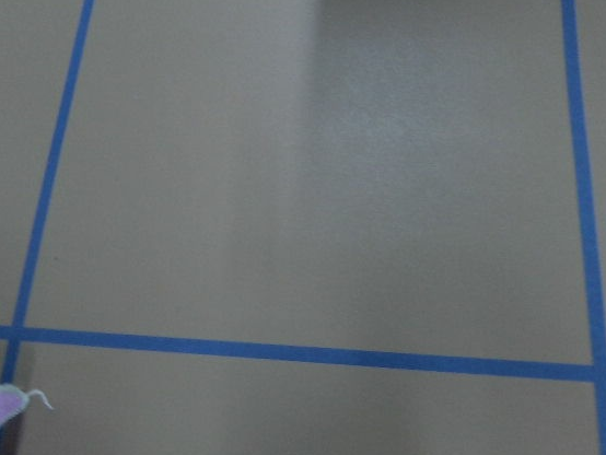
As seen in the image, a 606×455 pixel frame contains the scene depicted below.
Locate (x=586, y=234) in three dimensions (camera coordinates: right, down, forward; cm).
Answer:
(18.8, 0.5, 33.7)

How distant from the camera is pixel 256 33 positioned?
0.408 m

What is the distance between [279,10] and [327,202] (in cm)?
17.1

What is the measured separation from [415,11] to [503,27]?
0.223ft

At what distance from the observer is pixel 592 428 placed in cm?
30.9

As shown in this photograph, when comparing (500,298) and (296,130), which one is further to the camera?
(296,130)

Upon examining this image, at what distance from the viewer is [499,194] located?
1.153ft

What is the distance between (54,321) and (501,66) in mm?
380

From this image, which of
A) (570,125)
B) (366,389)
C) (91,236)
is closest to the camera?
(366,389)

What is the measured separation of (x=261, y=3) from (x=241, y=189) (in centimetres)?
16.3

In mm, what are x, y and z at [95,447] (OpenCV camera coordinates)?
(-140, 149, 344)

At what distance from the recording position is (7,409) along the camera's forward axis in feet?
1.071

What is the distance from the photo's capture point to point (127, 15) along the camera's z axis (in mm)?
430

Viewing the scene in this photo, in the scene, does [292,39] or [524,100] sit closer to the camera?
[524,100]

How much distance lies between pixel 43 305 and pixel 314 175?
22.3cm

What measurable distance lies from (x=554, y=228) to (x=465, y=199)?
0.060 meters

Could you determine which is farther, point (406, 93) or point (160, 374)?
point (406, 93)

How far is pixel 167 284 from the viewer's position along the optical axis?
36.6 centimetres

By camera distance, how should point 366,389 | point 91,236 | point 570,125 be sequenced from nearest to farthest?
point 366,389
point 570,125
point 91,236

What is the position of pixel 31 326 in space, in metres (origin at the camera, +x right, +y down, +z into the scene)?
(-0.200, 0.073, 0.372)

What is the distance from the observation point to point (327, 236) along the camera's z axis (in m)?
0.359

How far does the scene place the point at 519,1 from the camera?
385 mm

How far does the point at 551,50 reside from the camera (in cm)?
37.2
